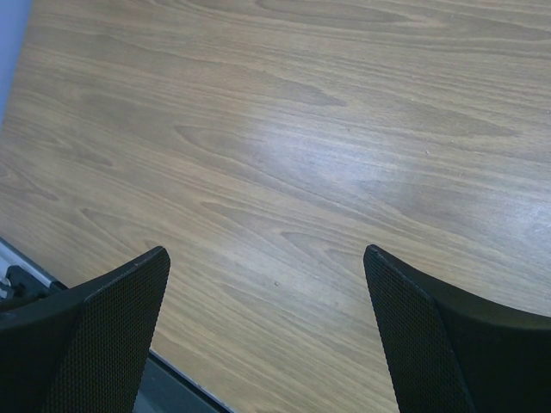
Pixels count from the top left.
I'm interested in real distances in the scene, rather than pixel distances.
Input: Measure how far the spot at pixel (x=368, y=125) and the spot at pixel (x=263, y=109) are from each other.
Output: roughly 105mm
Input: What depth would a depth sensor at the camera report for the spot at pixel (x=143, y=60)?
Output: roughly 409mm
Input: Work out how far the spot at pixel (x=153, y=391) is from the camera's viewpoint.
Output: roughly 370mm
